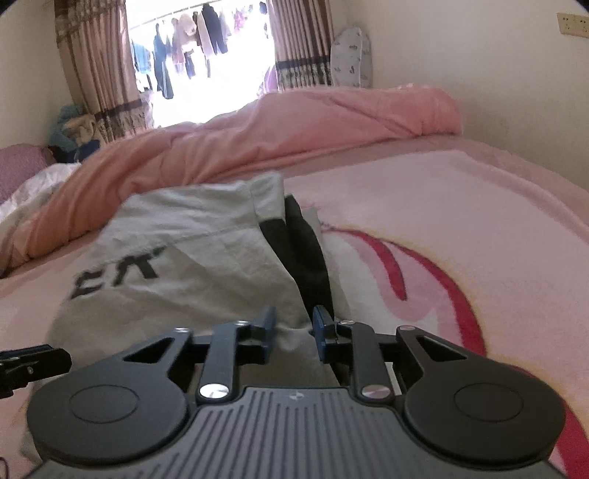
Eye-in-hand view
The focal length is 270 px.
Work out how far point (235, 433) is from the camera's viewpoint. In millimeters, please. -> 43 millimetres.
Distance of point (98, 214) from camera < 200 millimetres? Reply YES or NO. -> NO.
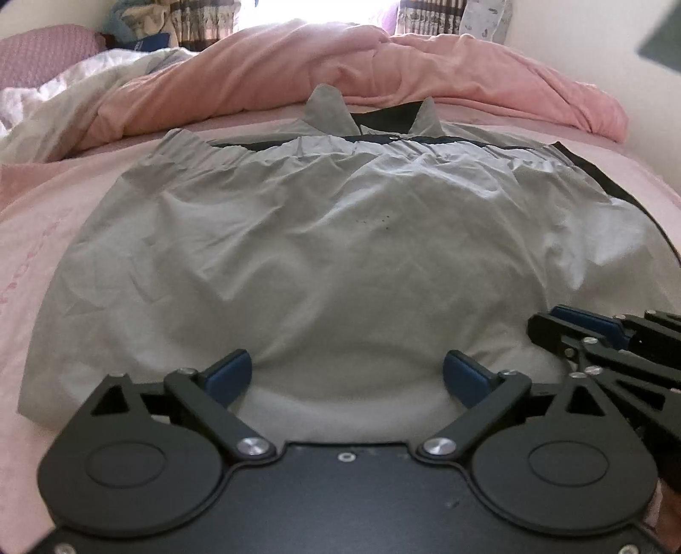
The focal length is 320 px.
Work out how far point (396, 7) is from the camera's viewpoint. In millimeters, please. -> 1629 millimetres.
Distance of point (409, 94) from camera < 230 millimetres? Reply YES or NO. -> NO.
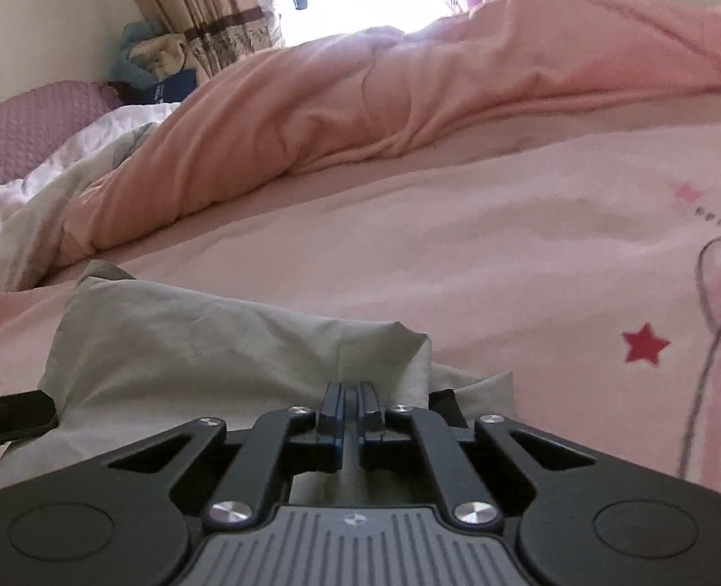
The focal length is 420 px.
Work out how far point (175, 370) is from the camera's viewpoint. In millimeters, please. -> 173 millimetres.
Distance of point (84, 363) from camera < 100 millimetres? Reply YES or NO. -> NO.
